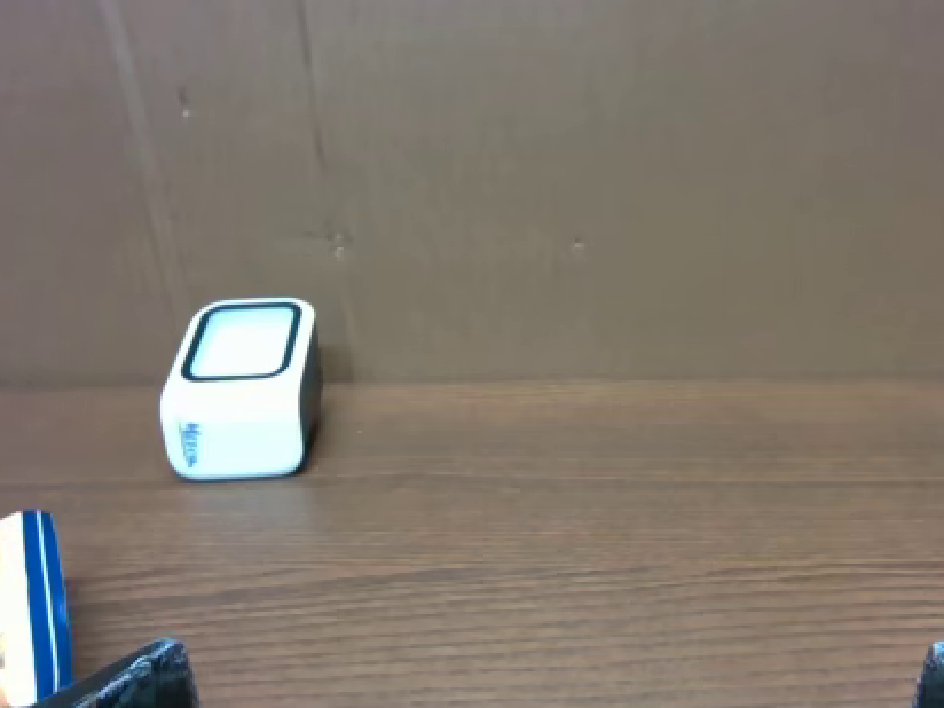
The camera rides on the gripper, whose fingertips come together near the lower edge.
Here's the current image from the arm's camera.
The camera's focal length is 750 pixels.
> Distance from the jaw tips to the small white box located at (244, 386) along the approach axis?
375 millimeters
> distance left right from fingers to the small white box located at (244, 386)?
203 millimeters left
